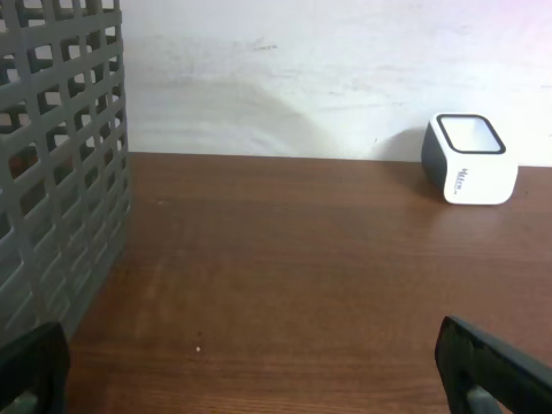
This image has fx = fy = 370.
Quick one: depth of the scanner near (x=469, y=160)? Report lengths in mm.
489

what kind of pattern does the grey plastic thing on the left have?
a grid of squarish holes

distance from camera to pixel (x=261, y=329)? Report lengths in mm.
317

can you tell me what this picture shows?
a brown wooden tabletop against a scuffed white wall, with a grey lattice-sided plastic item on the left, a small white and dark boxy device at the back right, and black gripper fingers at the bottom corners.

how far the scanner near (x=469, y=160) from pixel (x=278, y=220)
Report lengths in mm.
257

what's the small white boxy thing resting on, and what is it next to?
it's resting on the brown wooden surface, next to the white wall.

